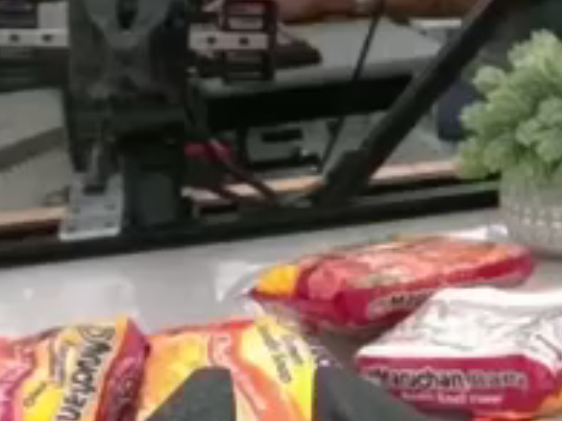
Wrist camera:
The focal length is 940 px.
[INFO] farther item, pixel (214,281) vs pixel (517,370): Pixel (214,281).
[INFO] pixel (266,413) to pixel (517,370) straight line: 11.2cm.
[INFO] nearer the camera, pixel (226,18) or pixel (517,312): Pixel (517,312).
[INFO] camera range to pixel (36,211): 83.1cm.
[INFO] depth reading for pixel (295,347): 47.4cm.
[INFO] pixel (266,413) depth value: 42.5cm.
